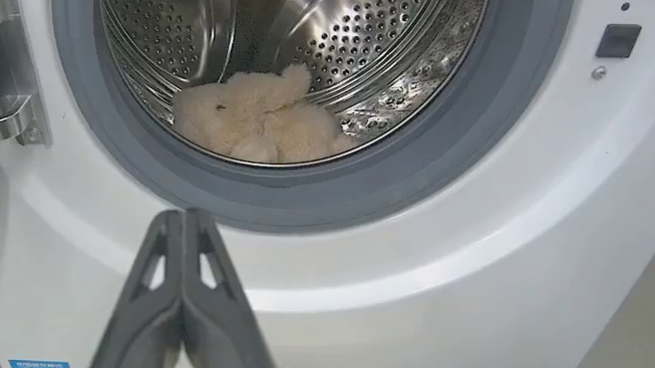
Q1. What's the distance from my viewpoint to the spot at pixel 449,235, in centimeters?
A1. 45.6 centimeters

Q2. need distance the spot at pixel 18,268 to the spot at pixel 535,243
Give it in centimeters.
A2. 44.2 centimeters

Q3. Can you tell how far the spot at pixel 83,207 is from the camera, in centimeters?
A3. 38.5 centimeters

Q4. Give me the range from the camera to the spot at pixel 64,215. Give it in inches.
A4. 14.9 inches

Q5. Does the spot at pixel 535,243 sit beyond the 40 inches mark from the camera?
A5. No

